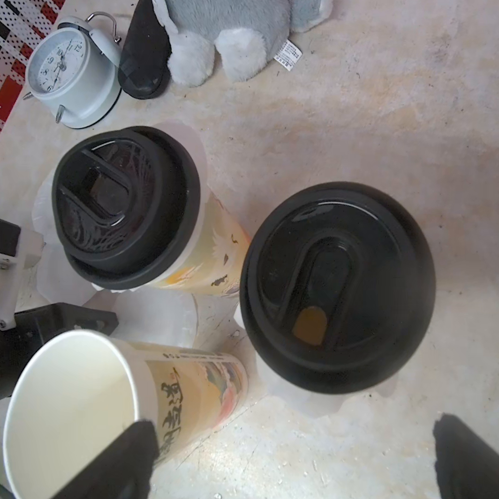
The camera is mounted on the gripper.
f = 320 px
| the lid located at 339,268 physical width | 8.0cm |
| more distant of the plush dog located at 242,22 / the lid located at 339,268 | the plush dog |
